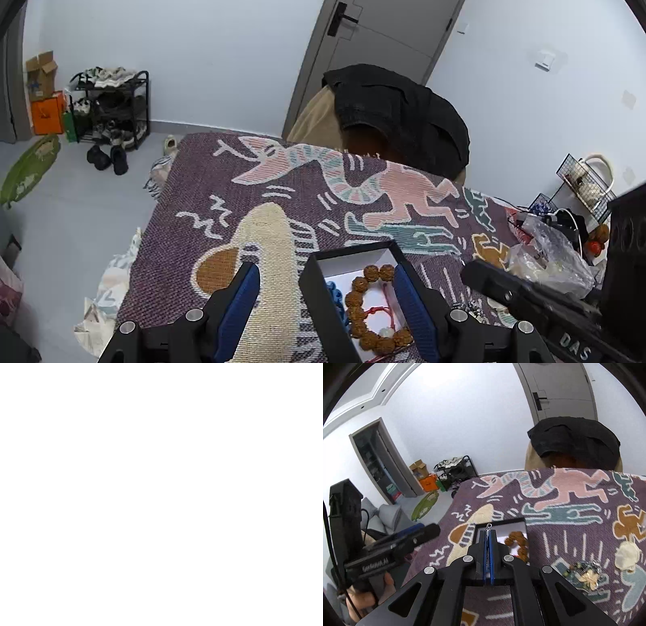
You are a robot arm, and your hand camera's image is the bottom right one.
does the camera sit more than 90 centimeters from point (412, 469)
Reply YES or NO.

YES

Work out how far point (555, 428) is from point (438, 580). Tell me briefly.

About 62.9 centimeters apart.

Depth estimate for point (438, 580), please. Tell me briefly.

About 6.2 centimeters from the camera.

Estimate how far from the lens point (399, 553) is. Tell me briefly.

Around 9.2 centimeters.

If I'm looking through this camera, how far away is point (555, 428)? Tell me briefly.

I'd say 42.7 centimeters.

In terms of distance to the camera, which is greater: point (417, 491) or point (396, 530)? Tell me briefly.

Point (417, 491) is further.

